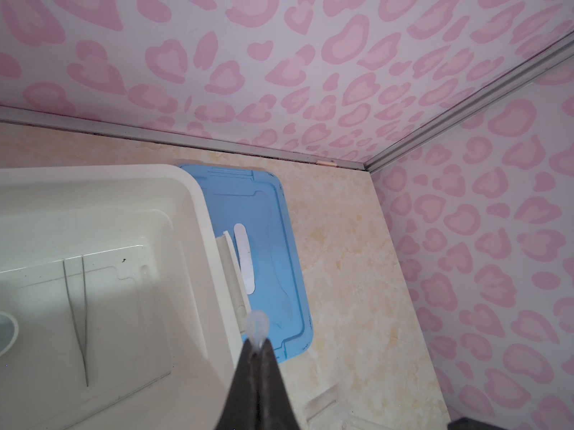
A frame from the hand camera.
(1) How far does pixel <31, 52> lie from the point of view of this shot?
Solution: 9.9 inches.
(2) Distance from camera: which is greater, pixel <470, 74> or pixel <189, 99>?
Solution: Pixel <470, 74>.
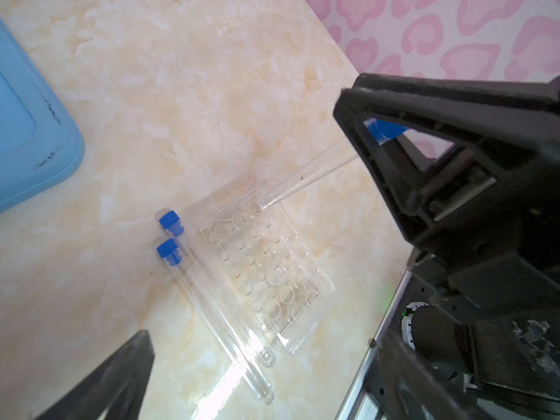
(3) How far does pixel <540, 72> lie from the point of view of this shot?
Solution: 13.9 inches.
(4) Distance from camera: which is greater, pixel <279, 322> or pixel <363, 314>?
Solution: Pixel <363, 314>.
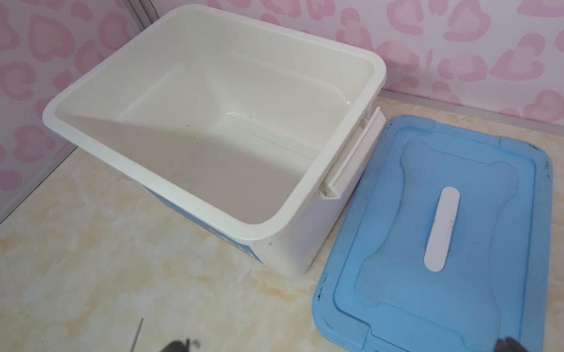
(5) How far does pixel <419, 47> lie from the point of view of this shot?
Solution: 19.2 inches.
(6) Distance from camera: which is greater, pixel <190, 84> or pixel <512, 344>?
Solution: Pixel <190, 84>.
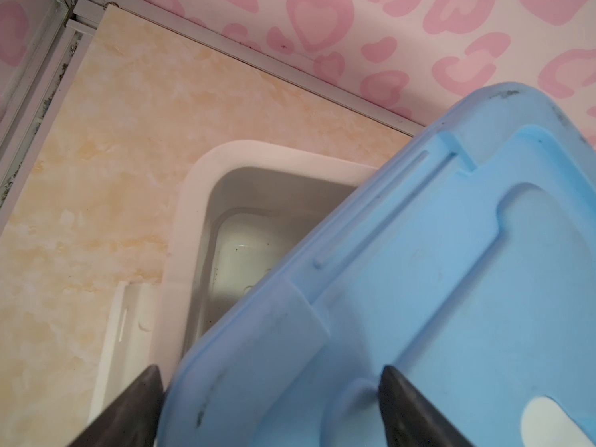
(7) How far does pixel <448, 372> lie from the point of view of this shot?
Solution: 4.3 inches.
(8) Distance from camera: which is greater, pixel <67, 189> or pixel <459, 78>?
Solution: Pixel <459, 78>.
